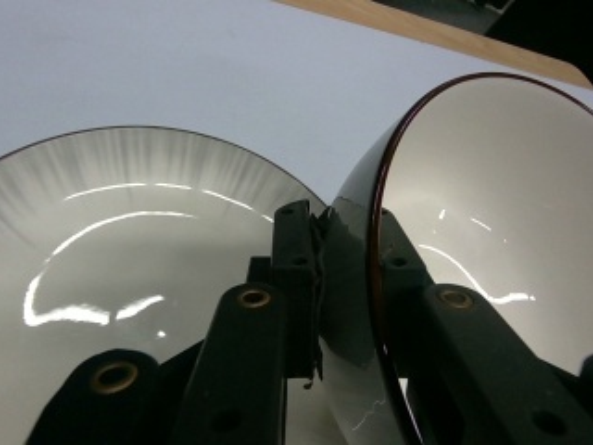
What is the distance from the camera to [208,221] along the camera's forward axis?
0.20 metres

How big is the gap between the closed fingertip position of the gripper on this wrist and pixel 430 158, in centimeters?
7.6

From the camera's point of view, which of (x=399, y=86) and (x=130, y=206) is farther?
(x=399, y=86)

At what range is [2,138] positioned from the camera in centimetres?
18.9

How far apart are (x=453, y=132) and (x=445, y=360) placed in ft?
0.36

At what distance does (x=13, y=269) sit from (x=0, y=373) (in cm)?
3.8

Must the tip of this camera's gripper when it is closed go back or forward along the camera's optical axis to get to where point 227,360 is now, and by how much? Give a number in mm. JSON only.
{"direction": "back", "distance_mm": 50}

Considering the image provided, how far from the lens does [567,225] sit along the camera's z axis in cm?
16.9

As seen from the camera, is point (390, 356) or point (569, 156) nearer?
point (390, 356)

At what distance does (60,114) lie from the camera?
20.8 cm

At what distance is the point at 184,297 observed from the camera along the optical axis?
179 mm

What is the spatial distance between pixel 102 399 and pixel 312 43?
0.34m

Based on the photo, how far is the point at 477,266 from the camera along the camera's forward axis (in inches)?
7.15

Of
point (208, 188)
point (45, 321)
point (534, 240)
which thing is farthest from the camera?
point (208, 188)

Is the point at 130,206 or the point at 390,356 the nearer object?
the point at 390,356

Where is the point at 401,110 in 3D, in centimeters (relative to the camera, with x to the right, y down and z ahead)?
(8.8, -9.4, 33.9)

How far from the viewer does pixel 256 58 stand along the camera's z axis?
0.30 meters

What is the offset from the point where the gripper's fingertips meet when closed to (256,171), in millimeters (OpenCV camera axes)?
(-24, -21, 95)

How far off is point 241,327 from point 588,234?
16.5 cm

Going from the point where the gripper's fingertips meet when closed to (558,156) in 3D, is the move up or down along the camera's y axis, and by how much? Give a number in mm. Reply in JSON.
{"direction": "up", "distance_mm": 22}

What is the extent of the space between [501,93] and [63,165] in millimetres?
171

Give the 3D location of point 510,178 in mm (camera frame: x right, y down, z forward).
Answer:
(90, -18, 169)

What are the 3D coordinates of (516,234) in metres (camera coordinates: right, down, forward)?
(0.096, 0.005, 0.177)

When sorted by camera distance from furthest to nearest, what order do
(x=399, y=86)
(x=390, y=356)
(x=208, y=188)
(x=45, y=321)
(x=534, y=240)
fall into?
(x=399, y=86) → (x=208, y=188) → (x=534, y=240) → (x=45, y=321) → (x=390, y=356)

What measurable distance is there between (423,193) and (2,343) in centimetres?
17.3

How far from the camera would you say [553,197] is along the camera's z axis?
168mm

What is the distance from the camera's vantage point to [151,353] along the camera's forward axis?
162mm
